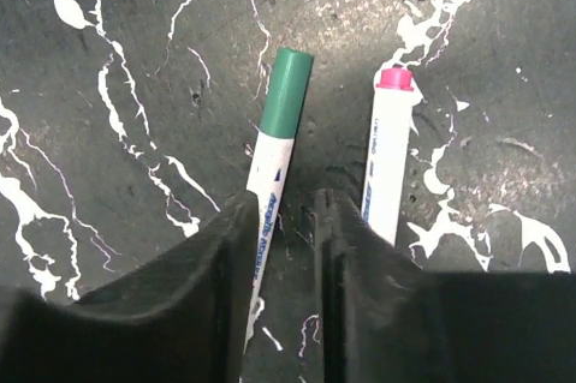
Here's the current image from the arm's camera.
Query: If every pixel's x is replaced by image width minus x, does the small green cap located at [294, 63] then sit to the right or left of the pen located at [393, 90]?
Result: right
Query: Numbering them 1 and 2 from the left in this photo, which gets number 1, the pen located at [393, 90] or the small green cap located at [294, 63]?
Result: the small green cap
